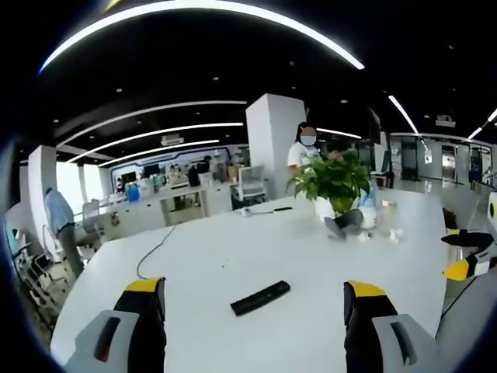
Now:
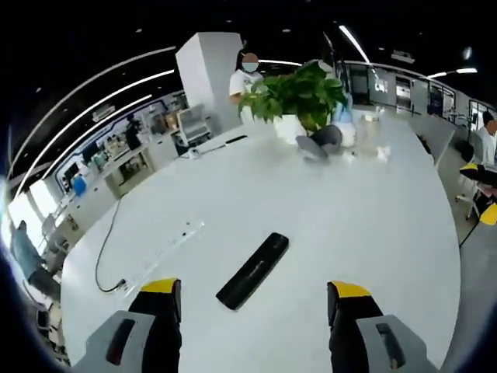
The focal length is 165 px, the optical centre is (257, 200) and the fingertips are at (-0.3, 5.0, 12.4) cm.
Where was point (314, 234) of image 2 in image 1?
[310, 287]
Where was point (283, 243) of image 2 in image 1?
[286, 288]
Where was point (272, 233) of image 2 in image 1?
[281, 281]
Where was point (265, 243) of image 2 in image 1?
[274, 285]
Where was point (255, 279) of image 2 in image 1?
[259, 303]
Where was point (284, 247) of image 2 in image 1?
[286, 290]
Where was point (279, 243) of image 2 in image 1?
[283, 287]
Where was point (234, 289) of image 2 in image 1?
[244, 304]
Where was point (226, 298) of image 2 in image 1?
[236, 308]
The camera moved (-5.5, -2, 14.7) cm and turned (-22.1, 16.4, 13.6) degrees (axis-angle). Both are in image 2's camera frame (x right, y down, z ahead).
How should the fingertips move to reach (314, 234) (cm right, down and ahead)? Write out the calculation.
In image 1: (310, 287)
Lens distortion: too large to triangulate
Depth by eye ≈ 28.1 cm
Right of the camera ≈ 10.4 cm
Down from the camera ≈ 6.1 cm
From the fingertips = (right, down, depth) - fingertips = (10.4, 6.1, 28.1) - (-0.3, 5.0, 12.4) = (10.7, 1.1, 15.7) cm
Between the fingers? no
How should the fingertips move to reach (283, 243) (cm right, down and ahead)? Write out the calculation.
In image 1: (286, 288)
Lens distortion: too large to triangulate
Depth by eye ≈ 26.9 cm
Right of the camera ≈ 4.4 cm
Down from the camera ≈ 7.3 cm
From the fingertips = (right, down, depth) - fingertips = (4.4, 7.3, 26.9) - (-0.3, 5.0, 12.4) = (4.7, 2.3, 14.5) cm
Between the fingers? no
